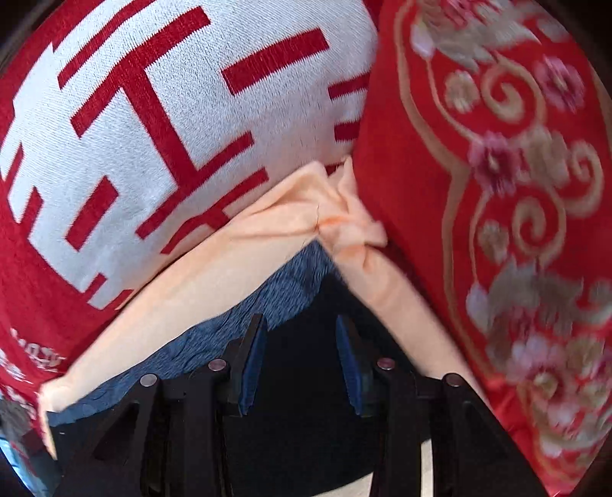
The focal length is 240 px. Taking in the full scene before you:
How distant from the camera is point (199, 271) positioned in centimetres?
20.7

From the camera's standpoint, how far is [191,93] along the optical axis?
0.364 ft

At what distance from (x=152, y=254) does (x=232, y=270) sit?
80mm

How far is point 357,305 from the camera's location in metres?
0.154

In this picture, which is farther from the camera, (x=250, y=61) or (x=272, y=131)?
(x=272, y=131)

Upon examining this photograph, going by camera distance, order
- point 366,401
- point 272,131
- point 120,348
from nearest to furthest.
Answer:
point 366,401
point 272,131
point 120,348

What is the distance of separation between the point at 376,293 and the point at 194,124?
0.170 metres

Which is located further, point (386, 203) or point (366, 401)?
point (386, 203)

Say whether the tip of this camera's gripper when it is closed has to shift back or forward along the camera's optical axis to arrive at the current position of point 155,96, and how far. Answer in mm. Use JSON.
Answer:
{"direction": "back", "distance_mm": 27}

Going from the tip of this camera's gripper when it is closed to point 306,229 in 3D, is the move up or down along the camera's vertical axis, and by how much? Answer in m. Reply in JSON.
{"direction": "up", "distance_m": 0.061}

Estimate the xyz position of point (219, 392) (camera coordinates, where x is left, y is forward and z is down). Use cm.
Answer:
(2.7, 6.7, 4.5)

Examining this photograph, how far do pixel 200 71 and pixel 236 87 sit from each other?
0.027 metres

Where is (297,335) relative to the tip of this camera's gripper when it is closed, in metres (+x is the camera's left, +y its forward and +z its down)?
(0.003, 0.030, 0.017)

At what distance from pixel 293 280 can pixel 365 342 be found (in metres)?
0.092

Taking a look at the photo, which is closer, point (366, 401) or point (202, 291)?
point (366, 401)

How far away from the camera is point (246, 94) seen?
125mm

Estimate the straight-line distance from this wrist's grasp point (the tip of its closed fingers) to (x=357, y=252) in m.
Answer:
0.072

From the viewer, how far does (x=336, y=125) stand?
0.171m

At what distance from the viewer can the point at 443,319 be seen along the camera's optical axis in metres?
0.133

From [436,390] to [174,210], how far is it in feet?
0.656

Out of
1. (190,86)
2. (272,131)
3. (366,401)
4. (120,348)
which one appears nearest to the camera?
(366,401)

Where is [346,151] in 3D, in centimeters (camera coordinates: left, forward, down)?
(-4.2, 19.7, -9.7)

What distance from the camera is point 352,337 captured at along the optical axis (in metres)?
0.096

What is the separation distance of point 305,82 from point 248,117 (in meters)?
0.047

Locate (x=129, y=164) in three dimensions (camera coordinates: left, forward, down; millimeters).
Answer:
(121, 124, -66)

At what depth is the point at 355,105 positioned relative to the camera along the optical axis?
15.9cm

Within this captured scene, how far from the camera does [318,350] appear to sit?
14.9 cm
